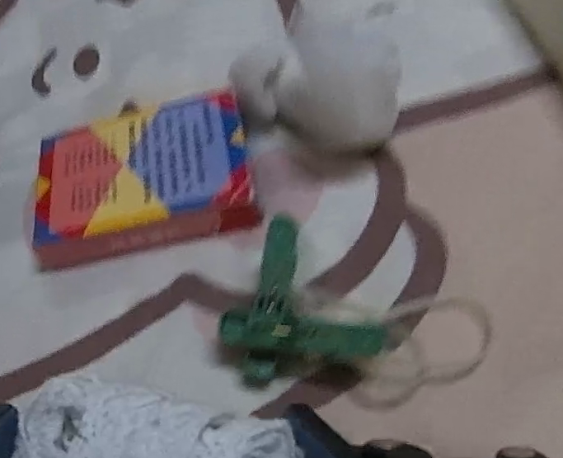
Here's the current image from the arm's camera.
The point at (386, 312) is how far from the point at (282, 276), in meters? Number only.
0.040
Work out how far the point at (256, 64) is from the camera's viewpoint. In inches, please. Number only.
9.8
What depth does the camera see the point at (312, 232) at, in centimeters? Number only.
23.2
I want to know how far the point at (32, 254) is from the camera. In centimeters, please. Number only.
24.4
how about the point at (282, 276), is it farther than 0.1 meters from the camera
Yes.
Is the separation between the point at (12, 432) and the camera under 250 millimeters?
Yes.
